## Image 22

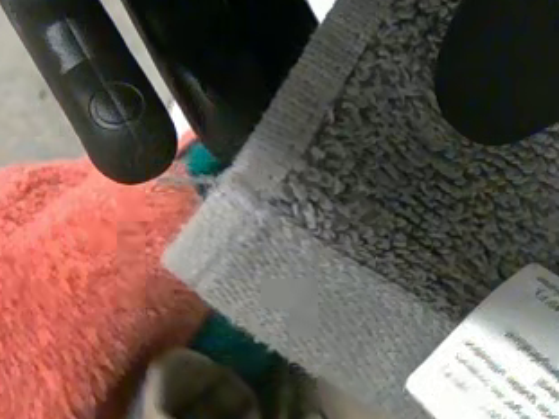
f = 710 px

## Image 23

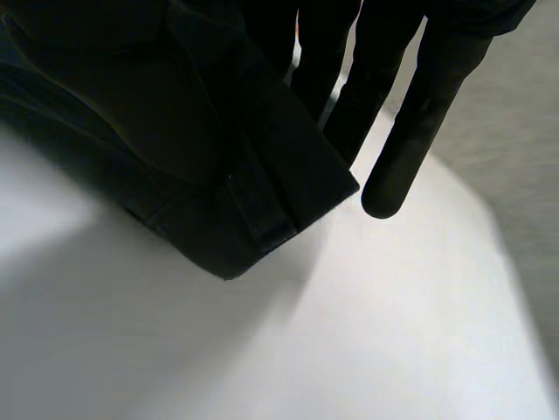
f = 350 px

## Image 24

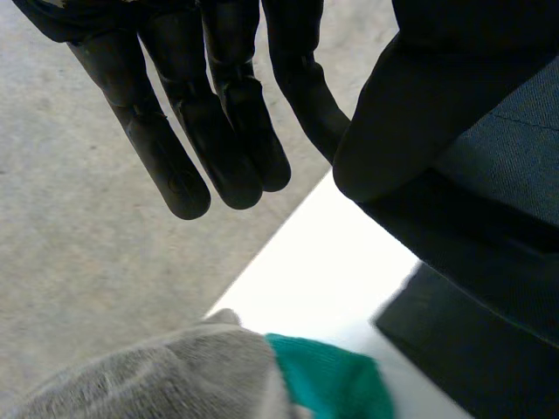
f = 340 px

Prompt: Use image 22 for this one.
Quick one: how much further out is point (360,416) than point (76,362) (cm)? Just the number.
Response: 8.0

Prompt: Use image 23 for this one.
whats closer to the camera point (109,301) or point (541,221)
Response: point (109,301)

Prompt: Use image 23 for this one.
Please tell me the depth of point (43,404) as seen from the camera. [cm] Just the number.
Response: 10.3

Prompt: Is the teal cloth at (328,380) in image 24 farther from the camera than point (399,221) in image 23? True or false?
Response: false

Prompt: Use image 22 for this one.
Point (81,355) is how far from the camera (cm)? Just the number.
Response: 14.6

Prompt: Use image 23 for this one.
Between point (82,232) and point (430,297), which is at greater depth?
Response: point (430,297)

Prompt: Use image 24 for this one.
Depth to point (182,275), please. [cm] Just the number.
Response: 58.5

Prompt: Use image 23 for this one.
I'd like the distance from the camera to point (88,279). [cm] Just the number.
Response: 13.3

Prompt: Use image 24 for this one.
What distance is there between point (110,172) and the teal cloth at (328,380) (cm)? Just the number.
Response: 45.9

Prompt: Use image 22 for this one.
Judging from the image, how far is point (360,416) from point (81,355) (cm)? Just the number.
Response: 10.9

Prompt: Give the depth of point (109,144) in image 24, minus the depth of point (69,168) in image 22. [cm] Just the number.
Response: 34.1

